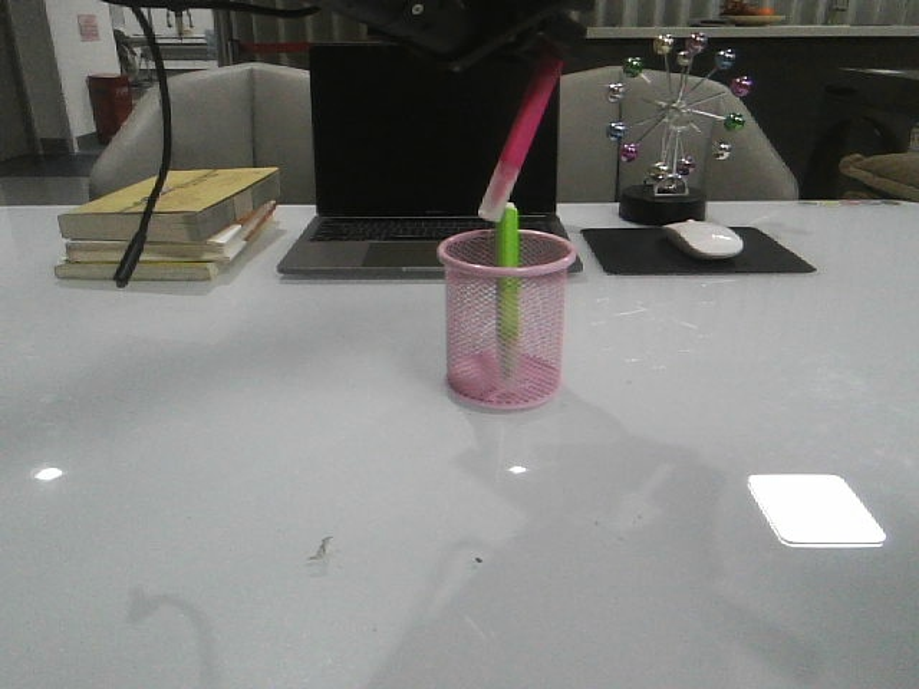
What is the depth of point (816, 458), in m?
0.414
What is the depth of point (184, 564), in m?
0.337
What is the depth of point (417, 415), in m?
0.466
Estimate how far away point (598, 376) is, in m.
0.511
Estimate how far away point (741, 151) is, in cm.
104.9
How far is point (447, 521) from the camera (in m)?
0.366
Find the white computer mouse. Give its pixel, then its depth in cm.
(710, 240), 73.1 cm
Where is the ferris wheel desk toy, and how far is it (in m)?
(649, 125), 1.123 m
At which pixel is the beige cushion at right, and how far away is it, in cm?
(898, 172), 156.2 cm
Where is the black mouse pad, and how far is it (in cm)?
(681, 247), 73.8 cm
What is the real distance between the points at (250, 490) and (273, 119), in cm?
99.3
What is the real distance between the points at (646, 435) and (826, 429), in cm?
11.3
